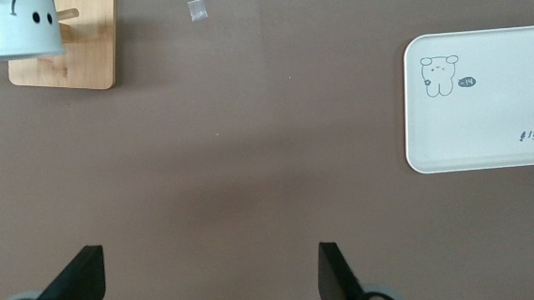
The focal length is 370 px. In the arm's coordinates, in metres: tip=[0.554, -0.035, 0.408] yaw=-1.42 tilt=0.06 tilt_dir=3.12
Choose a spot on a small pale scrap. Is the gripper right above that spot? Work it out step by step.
Small pale scrap: at (199, 14)
Spot straight below the gripper: (233, 115)
Gap right in the image ≈ -0.048 m
Gap up in the image ≈ 0.157 m
Image right, in the arm's axes = (cos(yaw), sin(yaw)) = (cos(-1.42), sin(-1.42)) = (0.150, -0.989)
Image up, in the arm's axes = (-sin(yaw), cos(yaw)) = (0.989, 0.150)
Move = gap right · image right + gap up · image up = -0.048 · (0.150, -0.989) + 0.157 · (0.989, 0.150) = (0.148, 0.071) m
Target = tip + move = (0.554, -0.035) + (0.148, 0.071) = (0.702, 0.036) m
Distance to move = √(0.148² + 0.071²) = 0.164 m
Lined up (within 0.02 m)? 0.164 ≥ 0.02, so no
